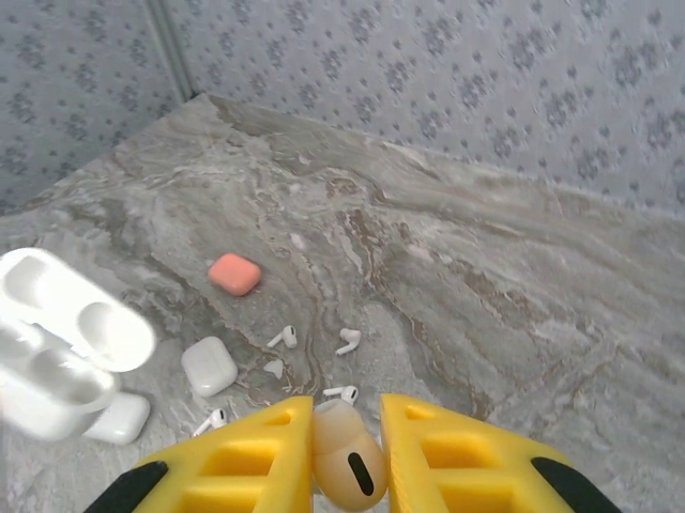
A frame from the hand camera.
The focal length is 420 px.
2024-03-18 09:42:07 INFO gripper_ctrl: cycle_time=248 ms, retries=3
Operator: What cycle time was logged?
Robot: The logged cycle time was 248 ms.
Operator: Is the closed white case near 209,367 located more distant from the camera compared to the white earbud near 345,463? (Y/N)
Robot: Y.
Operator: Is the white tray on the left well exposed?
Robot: No, it's overexposed.
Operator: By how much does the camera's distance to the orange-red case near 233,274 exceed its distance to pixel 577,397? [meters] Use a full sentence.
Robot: The orange-red case near 233,274 is farther from the camera than pixel 577,397 by 0.108 m.
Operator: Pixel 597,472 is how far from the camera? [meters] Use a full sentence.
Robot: Measured from the camera, pixel 597,472 is 0.335 m away.
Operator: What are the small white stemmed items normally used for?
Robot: They are earbuds, used for listening to audio.
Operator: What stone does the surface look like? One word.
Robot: Marble
